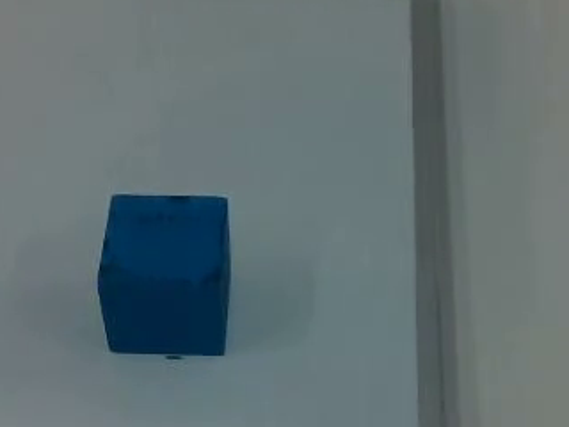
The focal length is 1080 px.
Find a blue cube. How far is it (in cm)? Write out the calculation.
Position in the image: (164, 262)
Endpoints: (162, 353), (166, 196)
Size in the image = sqrt((166 - 162)**2 + (353 - 196)**2) = 157 px
Real size ~ 6.7 cm
Distance from the camera = focal length * real size / size in the image = 1080 * 6.7 / 157 = 46.1 cm
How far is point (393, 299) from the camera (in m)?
0.483
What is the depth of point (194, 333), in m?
0.453
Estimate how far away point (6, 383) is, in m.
0.461
